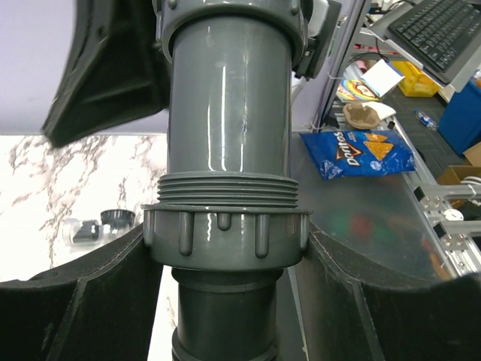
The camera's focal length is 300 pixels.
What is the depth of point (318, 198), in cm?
73.8
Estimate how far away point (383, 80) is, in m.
1.05
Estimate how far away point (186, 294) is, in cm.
10.8
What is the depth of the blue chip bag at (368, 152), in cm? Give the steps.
Physical span ≈ 28.3 cm
Edge pixels: (311, 156), (410, 150)
Apparent span = √((410 − 311)² + (156 − 150)²) = 99 px
Depth = focal length × physical span / apparent span = 300 × 28.3 / 99 = 85.8 cm
